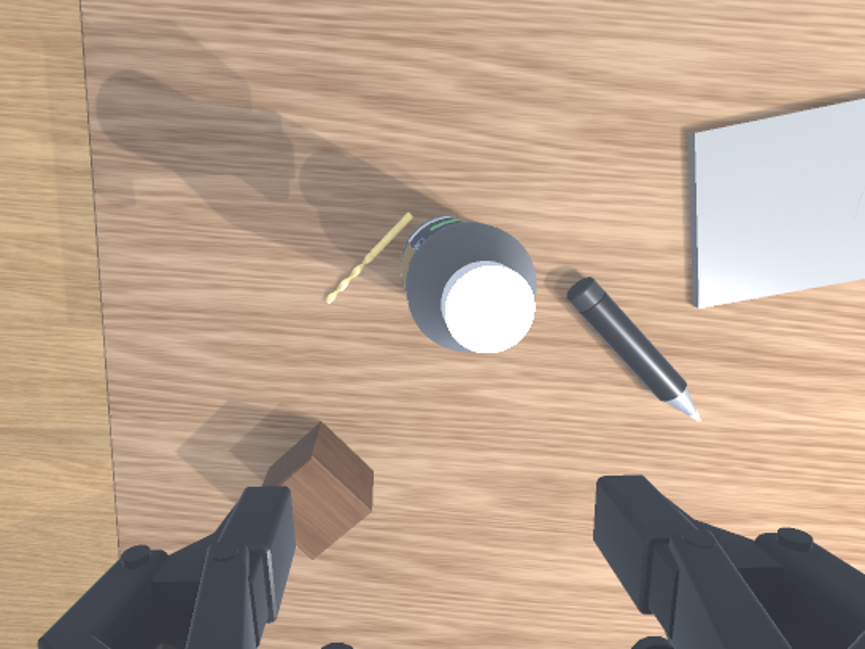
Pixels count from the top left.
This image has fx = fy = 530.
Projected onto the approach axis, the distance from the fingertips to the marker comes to nineteen centimetres.
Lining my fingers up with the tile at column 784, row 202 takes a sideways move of twenty centimetres to the right.
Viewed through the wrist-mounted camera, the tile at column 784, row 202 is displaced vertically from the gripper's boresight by seven centimetres up.
